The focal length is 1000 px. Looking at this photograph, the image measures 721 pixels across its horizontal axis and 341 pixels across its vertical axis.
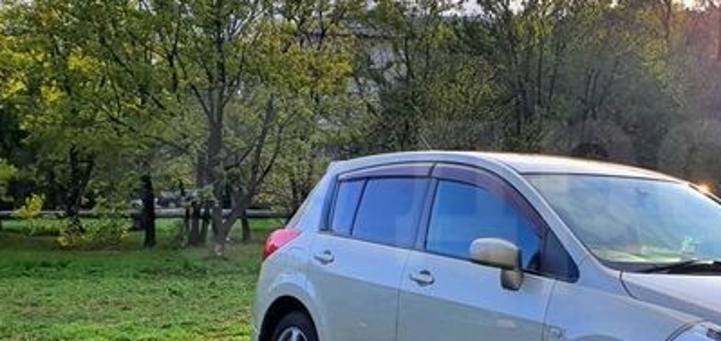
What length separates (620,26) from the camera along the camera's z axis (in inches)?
1197

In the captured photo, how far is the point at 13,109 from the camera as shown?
34470 millimetres

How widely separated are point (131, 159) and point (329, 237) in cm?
2117

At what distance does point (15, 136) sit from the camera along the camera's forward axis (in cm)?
4223

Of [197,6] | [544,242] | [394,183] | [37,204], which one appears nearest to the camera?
[544,242]

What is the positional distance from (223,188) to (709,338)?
857 inches

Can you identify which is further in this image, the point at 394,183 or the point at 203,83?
the point at 203,83

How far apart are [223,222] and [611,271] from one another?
68.9 ft

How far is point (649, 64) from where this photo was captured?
30.0m

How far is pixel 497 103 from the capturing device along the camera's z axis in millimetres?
29652

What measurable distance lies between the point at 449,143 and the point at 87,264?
10.3 m

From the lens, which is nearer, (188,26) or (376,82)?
(188,26)

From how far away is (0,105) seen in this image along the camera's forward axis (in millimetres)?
33328

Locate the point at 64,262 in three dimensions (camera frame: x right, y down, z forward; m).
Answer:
(-6.13, 1.99, 22.42)

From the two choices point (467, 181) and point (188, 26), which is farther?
point (188, 26)

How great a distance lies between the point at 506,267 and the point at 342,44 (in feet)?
80.6

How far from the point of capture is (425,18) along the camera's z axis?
3185 centimetres

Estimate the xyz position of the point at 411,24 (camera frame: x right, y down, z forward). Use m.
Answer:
(1.63, -4.51, 31.72)

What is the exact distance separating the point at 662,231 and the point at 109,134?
2241cm

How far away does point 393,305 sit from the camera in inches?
207

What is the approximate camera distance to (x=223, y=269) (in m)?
20.7

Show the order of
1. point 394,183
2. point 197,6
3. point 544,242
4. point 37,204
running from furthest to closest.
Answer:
point 37,204, point 197,6, point 394,183, point 544,242

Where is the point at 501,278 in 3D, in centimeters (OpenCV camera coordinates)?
(66, 50, 464)
